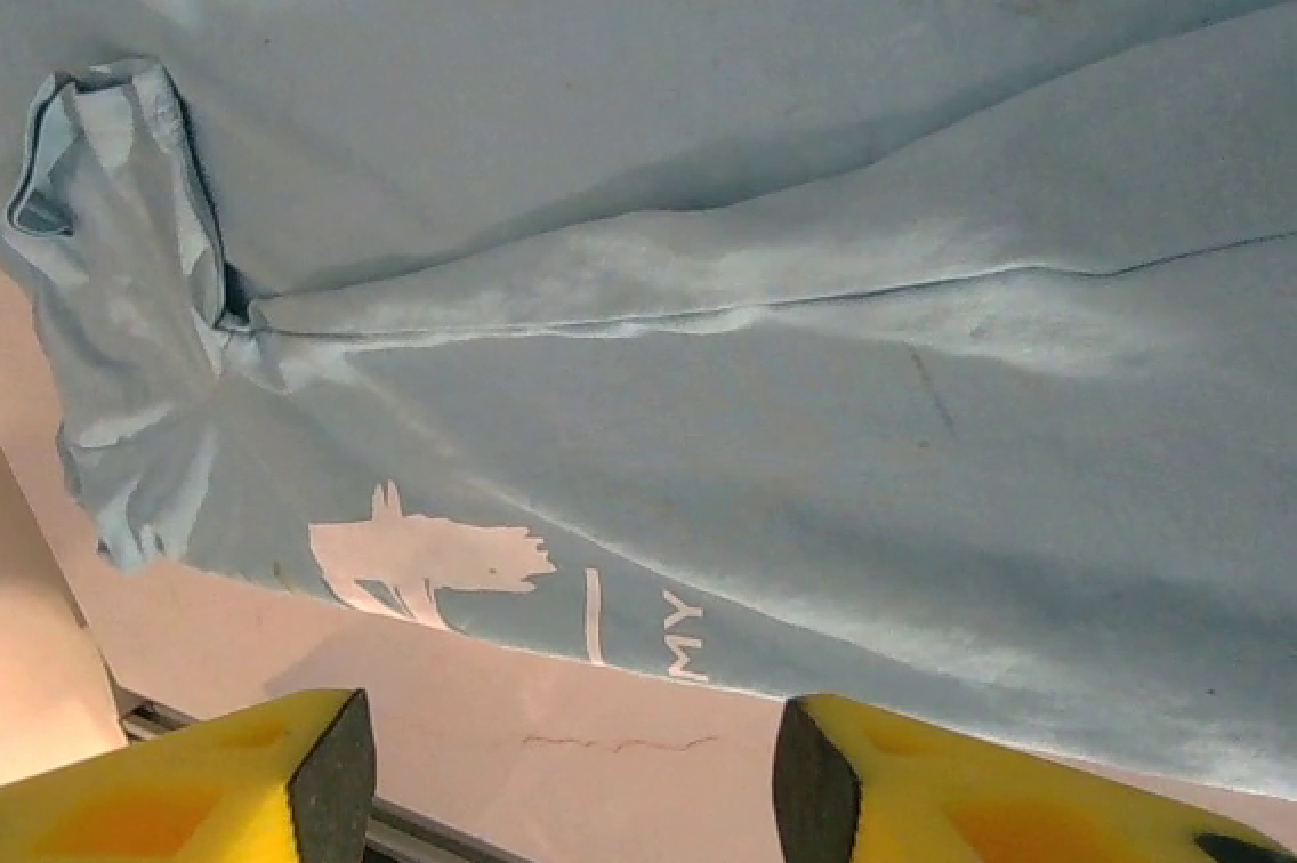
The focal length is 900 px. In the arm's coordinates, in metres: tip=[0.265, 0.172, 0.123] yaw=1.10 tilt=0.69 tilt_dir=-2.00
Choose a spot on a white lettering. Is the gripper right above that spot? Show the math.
White lettering: pixel (686, 610)
Spot straight below the gripper: (948, 378)
Gap right in the image ≈ -0.052 m
Gap up in the image ≈ -0.087 m
Image right, in the arm's axes = (cos(yaw), sin(yaw)) = (cos(1.10), sin(1.10)) = (0.454, 0.891)
Image up, in the arm's axes = (-sin(yaw), cos(yaw)) = (-0.891, 0.454)
Move = gap right * image right + gap up * image up = -0.052 * (0.454, 0.891) + (-0.087) * (-0.891, 0.454) = (0.054, -0.086) m
New position = tip + move = (0.265, 0.172) + (0.054, -0.086) = (0.319, 0.086) m
Distance to move = sqrt(0.054^2 + (-0.086)^2) = 0.102 m
Lined up (within 0.02 m)? 0.102 >= 0.02, so no
